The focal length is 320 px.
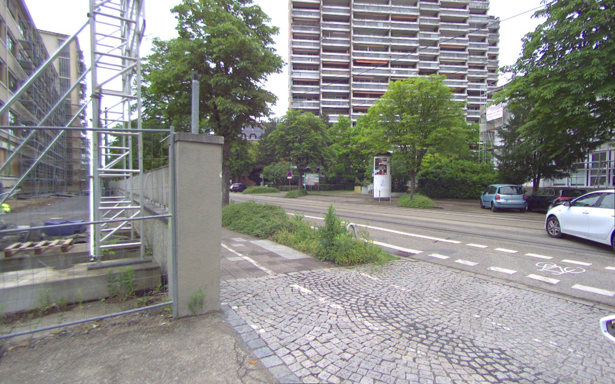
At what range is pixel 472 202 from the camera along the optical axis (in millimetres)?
23529

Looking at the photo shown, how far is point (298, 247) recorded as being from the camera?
25.7 feet

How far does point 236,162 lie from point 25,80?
191ft

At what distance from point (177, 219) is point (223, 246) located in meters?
4.42

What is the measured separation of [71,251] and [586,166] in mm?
35274

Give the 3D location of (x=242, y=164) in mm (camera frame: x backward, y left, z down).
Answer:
(-64955, 13767, -5813)

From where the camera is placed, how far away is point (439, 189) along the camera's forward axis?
28.8 metres

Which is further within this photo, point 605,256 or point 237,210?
point 237,210

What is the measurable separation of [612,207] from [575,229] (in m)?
1.35

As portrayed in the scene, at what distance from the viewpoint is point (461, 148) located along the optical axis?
51.1m

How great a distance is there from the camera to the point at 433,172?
97.7ft

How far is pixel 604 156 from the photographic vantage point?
25.5 meters

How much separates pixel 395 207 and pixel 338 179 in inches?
1488

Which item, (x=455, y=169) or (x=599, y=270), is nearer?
(x=599, y=270)

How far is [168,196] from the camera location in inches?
131

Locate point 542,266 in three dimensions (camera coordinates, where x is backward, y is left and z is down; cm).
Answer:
(-628, -464, 138)

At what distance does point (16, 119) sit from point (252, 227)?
1599 inches

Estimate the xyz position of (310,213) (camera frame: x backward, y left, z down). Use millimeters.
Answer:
(-16139, -32, 931)

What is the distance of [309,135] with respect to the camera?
1533 inches

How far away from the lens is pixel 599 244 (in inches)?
313

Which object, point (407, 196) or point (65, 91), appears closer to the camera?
point (65, 91)

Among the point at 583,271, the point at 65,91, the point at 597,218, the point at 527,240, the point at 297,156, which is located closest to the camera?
the point at 65,91

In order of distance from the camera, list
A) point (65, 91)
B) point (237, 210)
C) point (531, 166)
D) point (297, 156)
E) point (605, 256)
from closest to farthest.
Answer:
point (65, 91) → point (605, 256) → point (237, 210) → point (531, 166) → point (297, 156)
